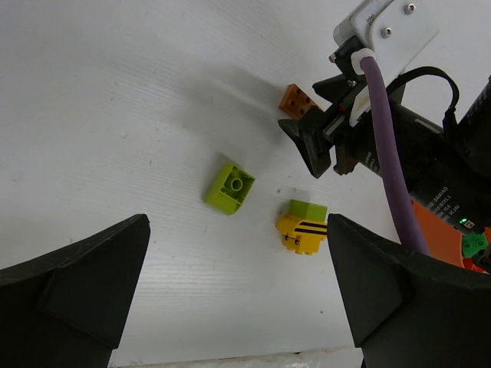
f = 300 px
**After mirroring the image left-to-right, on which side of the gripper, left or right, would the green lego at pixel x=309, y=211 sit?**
Left

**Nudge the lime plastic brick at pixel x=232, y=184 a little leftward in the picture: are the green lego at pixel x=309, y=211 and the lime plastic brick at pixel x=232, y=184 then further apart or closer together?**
Further apart

